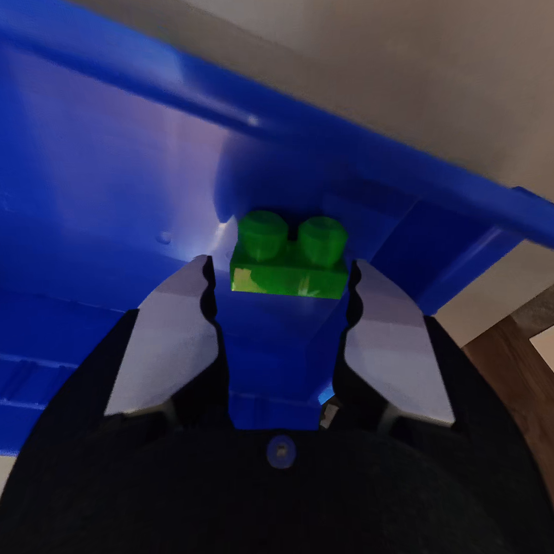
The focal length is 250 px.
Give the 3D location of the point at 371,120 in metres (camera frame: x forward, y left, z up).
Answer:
(0.115, -0.044, 0.072)

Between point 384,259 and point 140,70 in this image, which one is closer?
point 140,70

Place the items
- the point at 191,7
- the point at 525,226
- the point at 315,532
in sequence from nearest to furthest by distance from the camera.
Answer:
the point at 315,532 → the point at 525,226 → the point at 191,7

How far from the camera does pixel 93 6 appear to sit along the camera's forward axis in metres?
0.096

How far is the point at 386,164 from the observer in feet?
0.213

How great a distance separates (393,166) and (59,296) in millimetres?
249

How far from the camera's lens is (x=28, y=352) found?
18.1 centimetres

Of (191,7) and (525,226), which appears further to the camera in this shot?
(191,7)

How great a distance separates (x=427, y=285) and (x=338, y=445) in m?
0.094

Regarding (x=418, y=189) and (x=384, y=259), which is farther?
(x=384, y=259)

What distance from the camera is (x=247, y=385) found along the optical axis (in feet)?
0.689

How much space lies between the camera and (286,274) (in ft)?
0.439

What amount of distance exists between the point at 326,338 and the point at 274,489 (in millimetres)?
165

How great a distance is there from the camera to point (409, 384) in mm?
66

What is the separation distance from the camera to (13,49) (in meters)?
0.103

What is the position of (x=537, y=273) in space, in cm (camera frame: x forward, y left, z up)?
(17.0, -18.0, 0.3)

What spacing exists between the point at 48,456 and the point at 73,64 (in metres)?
0.117

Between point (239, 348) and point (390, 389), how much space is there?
0.582 ft

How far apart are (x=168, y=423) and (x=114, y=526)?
0.88 inches

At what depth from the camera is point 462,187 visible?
0.066m

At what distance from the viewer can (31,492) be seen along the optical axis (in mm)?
48

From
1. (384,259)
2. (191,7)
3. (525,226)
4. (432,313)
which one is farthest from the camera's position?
(384,259)

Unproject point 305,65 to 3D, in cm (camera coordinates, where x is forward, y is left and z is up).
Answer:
(10.3, -1.2, 8.7)
